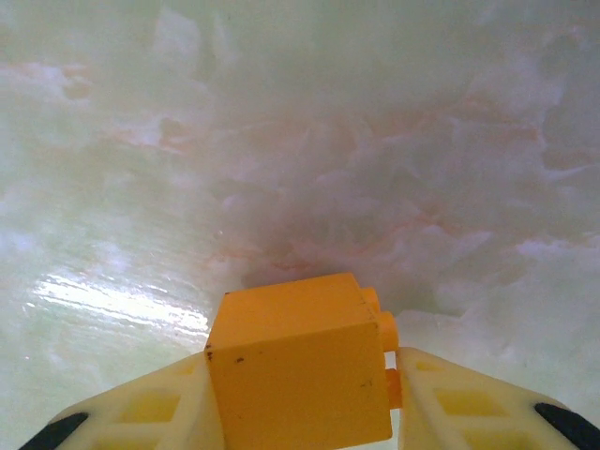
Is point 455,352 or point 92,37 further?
point 455,352

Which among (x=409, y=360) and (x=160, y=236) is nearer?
(x=409, y=360)

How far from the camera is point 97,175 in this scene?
0.352 feet

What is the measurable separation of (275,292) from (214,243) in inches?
0.97

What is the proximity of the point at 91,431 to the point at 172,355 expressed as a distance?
6.2 cm

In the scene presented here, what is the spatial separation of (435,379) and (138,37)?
0.371 ft

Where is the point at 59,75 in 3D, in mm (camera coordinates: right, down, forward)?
(-68, -42, 102)

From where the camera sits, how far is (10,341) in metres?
0.12

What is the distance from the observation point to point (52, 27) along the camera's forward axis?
99 millimetres

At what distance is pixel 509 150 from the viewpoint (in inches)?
4.26

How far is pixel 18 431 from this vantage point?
123 millimetres

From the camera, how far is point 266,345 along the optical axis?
79 mm

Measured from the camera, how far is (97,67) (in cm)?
10.1

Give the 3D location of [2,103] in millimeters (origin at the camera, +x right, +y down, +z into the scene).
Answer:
(-85, -35, 103)

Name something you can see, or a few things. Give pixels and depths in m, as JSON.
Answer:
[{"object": "orange brick", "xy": [300, 361], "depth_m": 0.079}]

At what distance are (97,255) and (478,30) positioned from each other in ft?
0.43

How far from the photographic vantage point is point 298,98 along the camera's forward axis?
0.341 feet
